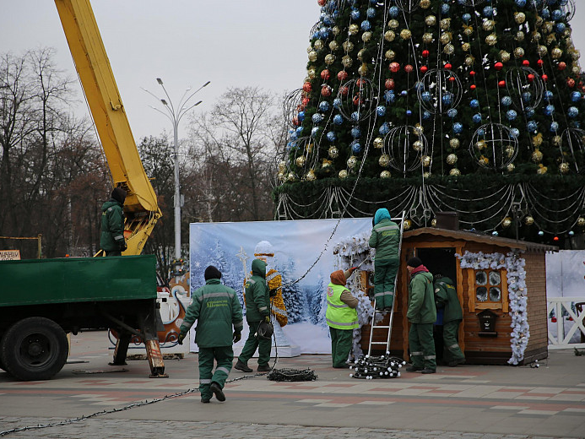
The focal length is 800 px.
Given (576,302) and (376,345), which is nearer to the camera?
(376,345)

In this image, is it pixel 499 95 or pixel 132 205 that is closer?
pixel 132 205

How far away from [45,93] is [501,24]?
22.5m

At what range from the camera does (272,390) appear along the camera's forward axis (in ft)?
38.7

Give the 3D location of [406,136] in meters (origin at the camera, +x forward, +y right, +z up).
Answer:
(22.12, 3.12, 2.28)

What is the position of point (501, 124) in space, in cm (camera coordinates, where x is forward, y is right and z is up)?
(2144, 553, 252)

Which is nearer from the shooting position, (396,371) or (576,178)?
(396,371)

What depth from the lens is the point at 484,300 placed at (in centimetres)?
1486

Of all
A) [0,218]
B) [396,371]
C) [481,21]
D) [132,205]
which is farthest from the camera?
[0,218]

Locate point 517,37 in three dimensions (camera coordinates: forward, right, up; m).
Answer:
(22.31, 6.22, 5.02)

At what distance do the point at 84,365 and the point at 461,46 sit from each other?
530 inches

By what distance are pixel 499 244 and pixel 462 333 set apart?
5.87 ft

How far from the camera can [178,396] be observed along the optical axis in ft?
36.9

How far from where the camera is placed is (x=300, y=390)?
459 inches

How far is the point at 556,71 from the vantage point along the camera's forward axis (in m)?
23.2

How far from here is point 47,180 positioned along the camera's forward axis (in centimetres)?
3945

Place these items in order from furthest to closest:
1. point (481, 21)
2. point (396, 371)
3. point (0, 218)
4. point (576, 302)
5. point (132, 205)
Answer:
point (0, 218) → point (481, 21) → point (576, 302) → point (132, 205) → point (396, 371)

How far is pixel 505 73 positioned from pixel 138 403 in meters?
15.3

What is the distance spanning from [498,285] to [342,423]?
6.99 meters

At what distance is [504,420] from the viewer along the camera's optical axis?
8.71 meters

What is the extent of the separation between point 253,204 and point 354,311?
103ft

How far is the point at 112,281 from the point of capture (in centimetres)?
1379

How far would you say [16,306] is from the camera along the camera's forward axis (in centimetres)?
1370
